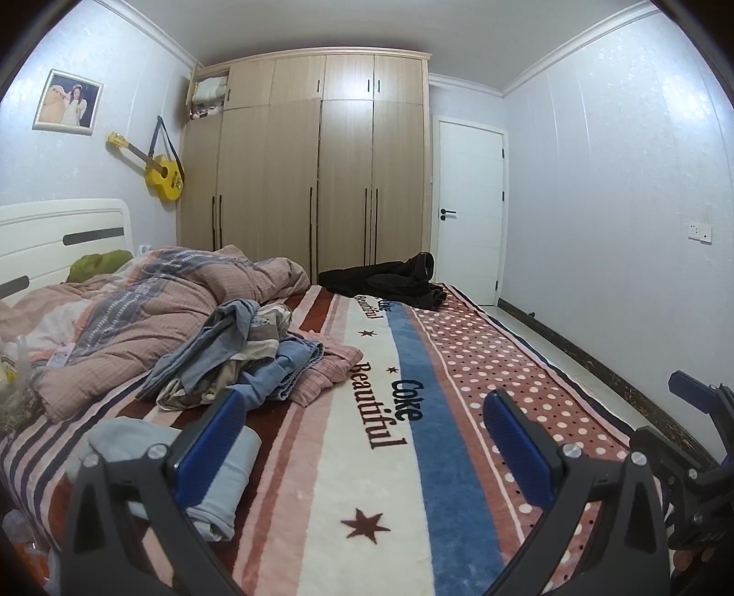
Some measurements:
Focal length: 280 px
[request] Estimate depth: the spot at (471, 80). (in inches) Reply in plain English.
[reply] The distance from the camera to the spot at (471, 80) is 83.7 in.
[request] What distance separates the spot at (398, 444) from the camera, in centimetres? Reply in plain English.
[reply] The spot at (398, 444) has a depth from the camera of 39.4 cm.
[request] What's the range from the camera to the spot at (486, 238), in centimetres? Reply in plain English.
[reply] The range from the camera to the spot at (486, 238) is 274.3 cm.
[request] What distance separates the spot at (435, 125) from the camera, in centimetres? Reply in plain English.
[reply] Measured from the camera, the spot at (435, 125) is 235.9 cm away.
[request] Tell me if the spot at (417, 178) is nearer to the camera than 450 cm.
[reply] yes
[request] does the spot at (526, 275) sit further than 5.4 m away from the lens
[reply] no
